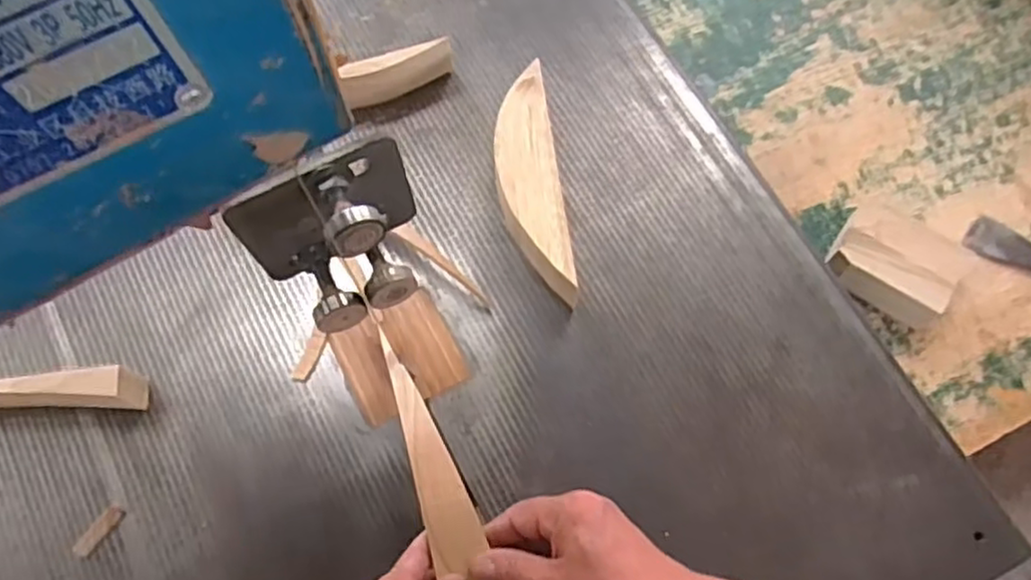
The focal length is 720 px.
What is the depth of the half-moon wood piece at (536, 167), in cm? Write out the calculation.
Endpoints: (530, 63), (574, 309)
Physical size: about 19.9 cm
Apparent size = sqrt((574 - 530)^2 + (309 - 63)^2) = 250 px
Depth = focal length * physical size / apparent size = 720 * 19.9 / 250 = 57.3 cm
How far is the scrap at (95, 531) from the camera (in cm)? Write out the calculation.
Endpoints: (122, 507), (74, 556)
Physical size: about 4.9 cm
Apparent size = sqrt((122 - 74)^2 + (556 - 507)^2) = 69 px
Depth = focal length * physical size / apparent size = 720 * 4.9 / 69 = 51.1 cm
